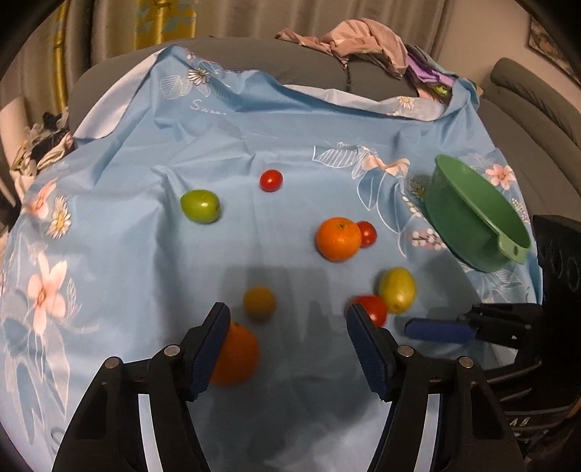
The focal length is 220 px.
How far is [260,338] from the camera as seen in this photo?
15.5 cm

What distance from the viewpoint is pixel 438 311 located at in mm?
178

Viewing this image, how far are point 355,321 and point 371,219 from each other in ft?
0.611

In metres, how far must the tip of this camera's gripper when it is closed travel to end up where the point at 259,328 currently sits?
0.045

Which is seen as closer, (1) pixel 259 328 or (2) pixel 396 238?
(1) pixel 259 328

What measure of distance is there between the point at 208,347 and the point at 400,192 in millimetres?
263

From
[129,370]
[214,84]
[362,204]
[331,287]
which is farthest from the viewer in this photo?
[214,84]

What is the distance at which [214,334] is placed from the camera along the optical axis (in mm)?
92

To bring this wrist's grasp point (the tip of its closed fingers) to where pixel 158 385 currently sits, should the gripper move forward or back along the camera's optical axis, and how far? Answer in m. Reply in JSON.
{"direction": "back", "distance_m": 0.078}

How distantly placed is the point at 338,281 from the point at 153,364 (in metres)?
0.164

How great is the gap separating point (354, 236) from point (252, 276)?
0.313 ft

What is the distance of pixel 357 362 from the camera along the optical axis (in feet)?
0.492

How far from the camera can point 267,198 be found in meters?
0.254

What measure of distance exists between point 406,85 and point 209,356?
2.714 feet

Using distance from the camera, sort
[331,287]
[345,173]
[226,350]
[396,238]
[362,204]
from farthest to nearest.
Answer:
[345,173] > [362,204] > [396,238] > [331,287] > [226,350]

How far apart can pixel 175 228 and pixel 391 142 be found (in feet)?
1.524

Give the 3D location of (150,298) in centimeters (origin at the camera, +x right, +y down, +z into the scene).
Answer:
(-9.6, 3.4, 13.0)

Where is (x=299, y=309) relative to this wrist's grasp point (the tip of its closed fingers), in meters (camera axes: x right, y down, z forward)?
(0.008, 0.014, 0.045)

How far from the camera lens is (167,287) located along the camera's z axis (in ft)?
0.483

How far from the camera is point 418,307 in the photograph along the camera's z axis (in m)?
0.186

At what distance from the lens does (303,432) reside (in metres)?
0.111

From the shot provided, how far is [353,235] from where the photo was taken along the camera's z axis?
192 millimetres

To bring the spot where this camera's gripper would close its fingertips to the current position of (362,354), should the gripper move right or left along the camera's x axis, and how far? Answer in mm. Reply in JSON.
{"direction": "right", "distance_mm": 33}

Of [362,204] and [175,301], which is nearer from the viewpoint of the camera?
[175,301]

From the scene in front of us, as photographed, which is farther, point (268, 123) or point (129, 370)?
point (268, 123)

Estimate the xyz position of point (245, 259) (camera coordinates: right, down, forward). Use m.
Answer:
(-0.039, 0.010, 0.197)

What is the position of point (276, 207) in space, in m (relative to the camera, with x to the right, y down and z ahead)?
(-0.014, -0.045, 0.246)
